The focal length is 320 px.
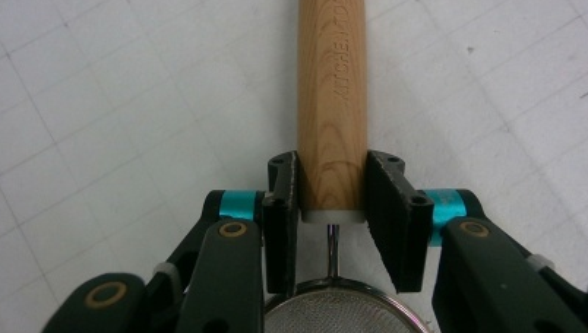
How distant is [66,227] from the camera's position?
0.377 ft

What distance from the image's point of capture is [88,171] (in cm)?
11.7

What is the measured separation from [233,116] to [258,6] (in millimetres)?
44

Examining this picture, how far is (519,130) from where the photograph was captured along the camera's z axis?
0.115m

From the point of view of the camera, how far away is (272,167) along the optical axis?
90mm

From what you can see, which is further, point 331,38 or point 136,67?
point 136,67

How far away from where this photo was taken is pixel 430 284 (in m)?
0.094

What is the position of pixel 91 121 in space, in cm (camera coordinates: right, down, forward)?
(-7.5, -1.7, 11.9)

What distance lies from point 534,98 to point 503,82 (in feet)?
0.042

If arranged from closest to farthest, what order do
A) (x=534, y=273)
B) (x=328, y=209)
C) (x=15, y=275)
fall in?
(x=534, y=273)
(x=328, y=209)
(x=15, y=275)

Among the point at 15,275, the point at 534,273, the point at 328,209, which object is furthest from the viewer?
the point at 15,275

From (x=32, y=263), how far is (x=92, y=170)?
3.9 cm

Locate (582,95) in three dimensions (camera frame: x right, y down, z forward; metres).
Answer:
(0.108, -0.026, 0.116)

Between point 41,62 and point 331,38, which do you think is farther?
point 41,62

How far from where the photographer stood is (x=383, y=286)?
0.360ft

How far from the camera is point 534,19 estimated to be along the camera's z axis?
11.9 cm

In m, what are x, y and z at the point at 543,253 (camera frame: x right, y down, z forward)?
(0.087, 0.030, 0.109)

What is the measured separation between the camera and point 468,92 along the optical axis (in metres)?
0.116

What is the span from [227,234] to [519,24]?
0.433 feet

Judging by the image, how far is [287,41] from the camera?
0.395ft

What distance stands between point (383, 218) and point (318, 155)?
2.5 cm

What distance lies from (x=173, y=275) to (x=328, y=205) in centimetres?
4.3

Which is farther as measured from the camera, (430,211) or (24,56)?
(24,56)
